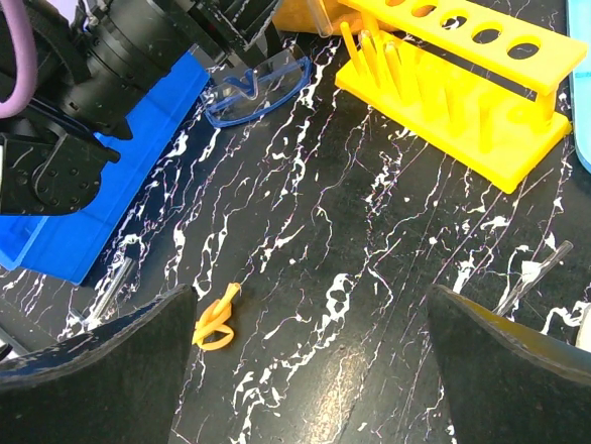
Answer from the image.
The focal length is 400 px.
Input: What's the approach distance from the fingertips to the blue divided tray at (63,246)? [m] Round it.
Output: It's 0.22 m.
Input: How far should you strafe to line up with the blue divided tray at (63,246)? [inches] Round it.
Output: 12 in left.
